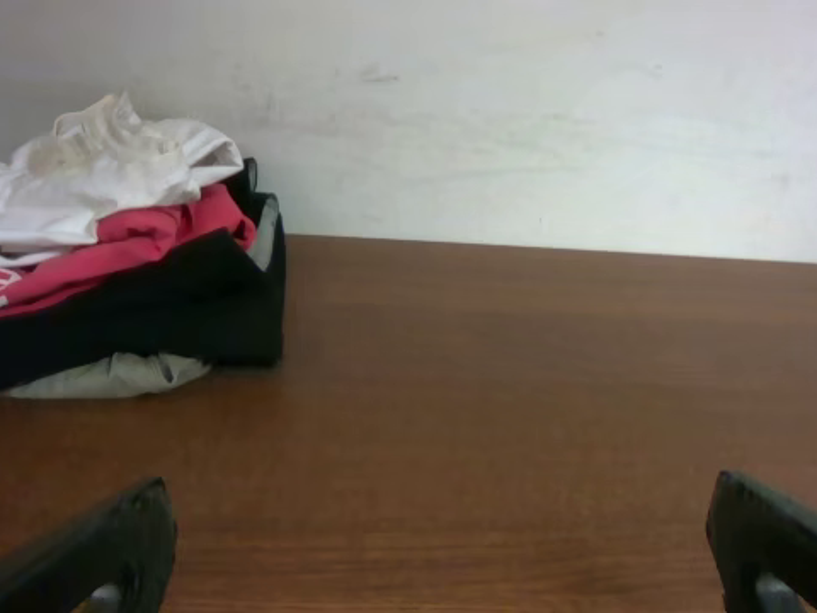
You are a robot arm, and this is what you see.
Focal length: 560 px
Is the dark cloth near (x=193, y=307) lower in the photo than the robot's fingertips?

No.

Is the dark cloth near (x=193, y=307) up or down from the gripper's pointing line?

Down.

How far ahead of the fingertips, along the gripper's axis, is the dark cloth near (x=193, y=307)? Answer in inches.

11.0 in.

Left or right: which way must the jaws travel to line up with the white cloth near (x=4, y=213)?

Left.

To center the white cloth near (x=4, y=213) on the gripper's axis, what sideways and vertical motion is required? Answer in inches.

12.4 in to the left / 1.5 in down.

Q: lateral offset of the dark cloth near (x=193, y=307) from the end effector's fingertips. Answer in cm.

17.9 cm to the left.

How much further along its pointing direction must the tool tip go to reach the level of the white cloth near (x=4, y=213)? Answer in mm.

307 mm.

